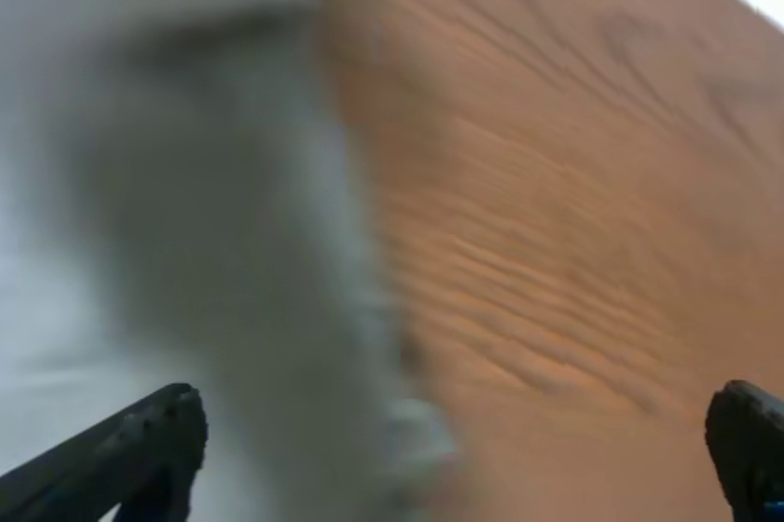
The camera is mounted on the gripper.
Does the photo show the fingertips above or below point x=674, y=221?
below

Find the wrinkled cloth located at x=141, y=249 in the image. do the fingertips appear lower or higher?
lower

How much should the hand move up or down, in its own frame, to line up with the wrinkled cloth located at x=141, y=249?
2.1 cm down

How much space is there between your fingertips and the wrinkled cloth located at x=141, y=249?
14.3 cm

